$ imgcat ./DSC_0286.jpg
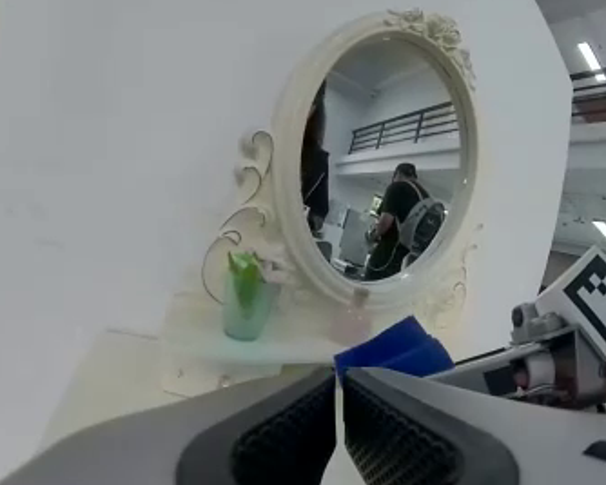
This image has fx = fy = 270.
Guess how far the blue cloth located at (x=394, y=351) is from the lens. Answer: Approx. 20.2 centimeters
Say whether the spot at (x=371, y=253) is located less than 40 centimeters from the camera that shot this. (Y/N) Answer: N
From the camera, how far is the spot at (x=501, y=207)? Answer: Approx. 67.8 centimeters
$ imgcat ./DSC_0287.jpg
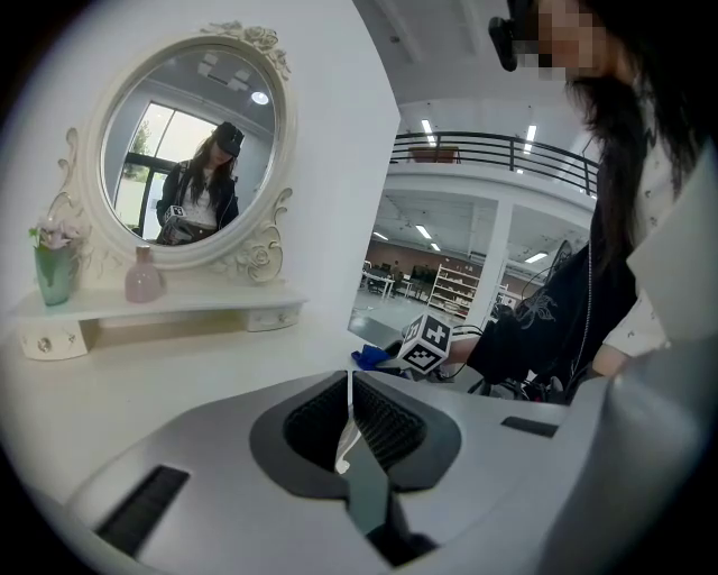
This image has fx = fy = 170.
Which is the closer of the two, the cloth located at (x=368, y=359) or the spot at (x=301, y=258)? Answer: The cloth located at (x=368, y=359)
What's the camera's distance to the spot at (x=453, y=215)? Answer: Approx. 323.7 centimeters
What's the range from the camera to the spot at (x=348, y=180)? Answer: Approx. 67.4 centimeters
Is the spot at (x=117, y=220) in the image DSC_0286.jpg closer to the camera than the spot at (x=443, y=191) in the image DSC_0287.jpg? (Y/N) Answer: Y
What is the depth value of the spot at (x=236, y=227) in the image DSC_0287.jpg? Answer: Approx. 38.7 centimeters
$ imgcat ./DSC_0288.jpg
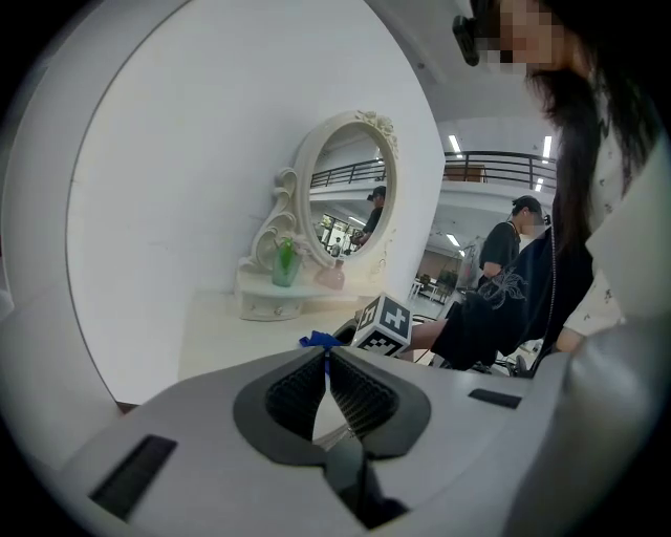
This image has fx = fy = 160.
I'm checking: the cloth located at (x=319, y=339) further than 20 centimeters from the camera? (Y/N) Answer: Y
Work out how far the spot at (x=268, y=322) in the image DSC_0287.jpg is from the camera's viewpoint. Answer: Approx. 43.2 centimeters
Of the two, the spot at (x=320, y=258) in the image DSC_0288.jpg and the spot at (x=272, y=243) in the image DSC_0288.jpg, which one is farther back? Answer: The spot at (x=320, y=258) in the image DSC_0288.jpg
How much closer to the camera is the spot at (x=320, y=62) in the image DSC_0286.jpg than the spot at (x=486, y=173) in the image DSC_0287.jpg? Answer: 135.3 centimeters
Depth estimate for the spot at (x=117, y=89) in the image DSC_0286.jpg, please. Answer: Approx. 40.7 centimeters
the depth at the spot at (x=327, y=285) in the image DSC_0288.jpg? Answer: Approx. 55.8 centimeters
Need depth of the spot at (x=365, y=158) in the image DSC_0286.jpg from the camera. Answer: Approx. 55.1 centimeters
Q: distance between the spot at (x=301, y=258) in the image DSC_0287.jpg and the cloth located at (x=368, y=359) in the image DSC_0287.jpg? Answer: Approx. 42.3 centimeters
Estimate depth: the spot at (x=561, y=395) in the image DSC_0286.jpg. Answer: Approx. 12.3 centimeters
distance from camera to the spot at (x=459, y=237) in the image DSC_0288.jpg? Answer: Approx. 381.1 centimeters
